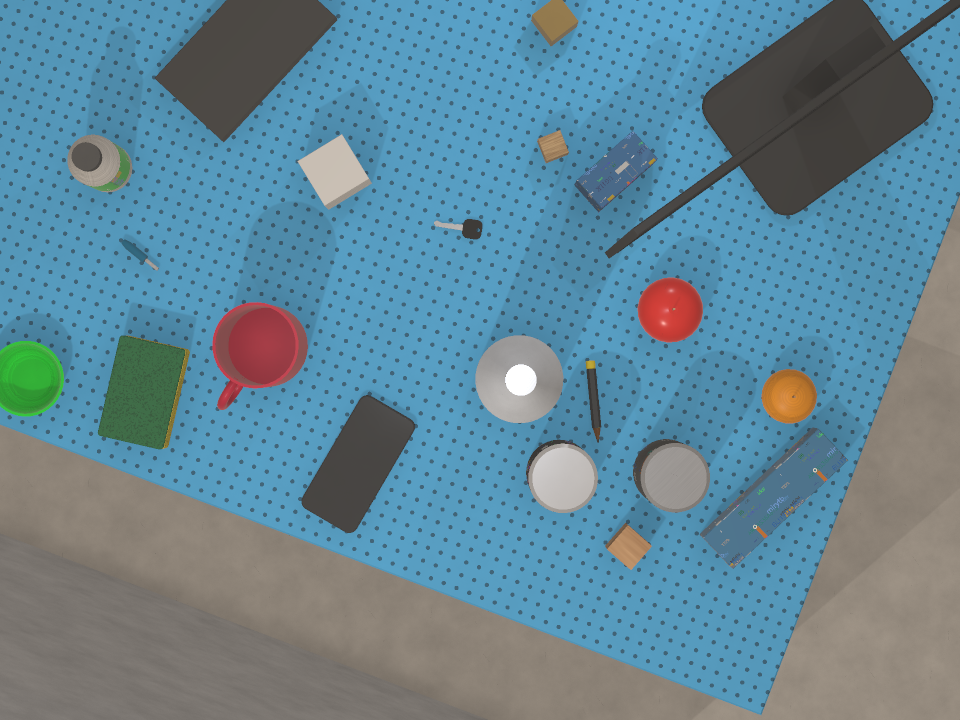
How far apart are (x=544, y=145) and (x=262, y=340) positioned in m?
0.382

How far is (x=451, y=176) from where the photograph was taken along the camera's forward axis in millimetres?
2157

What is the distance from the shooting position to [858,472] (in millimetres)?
3070

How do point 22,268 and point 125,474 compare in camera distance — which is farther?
point 125,474

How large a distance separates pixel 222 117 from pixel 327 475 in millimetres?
414

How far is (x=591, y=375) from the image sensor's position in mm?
2147

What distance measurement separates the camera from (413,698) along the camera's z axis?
118.43 inches

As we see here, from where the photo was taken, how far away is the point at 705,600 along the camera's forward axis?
215.7 cm

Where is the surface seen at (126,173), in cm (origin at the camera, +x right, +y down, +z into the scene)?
(-39.1, -20.6, 213.0)

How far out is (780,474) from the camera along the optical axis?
211.8 cm

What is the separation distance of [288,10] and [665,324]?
0.543 metres

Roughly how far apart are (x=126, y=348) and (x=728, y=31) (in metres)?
0.756

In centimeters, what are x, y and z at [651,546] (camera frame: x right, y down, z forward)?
(18.9, 20.5, 212.2)

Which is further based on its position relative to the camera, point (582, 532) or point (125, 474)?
point (125, 474)

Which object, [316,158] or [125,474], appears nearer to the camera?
[316,158]

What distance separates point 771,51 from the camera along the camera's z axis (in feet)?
7.045

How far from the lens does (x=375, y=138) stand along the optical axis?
2.157 m
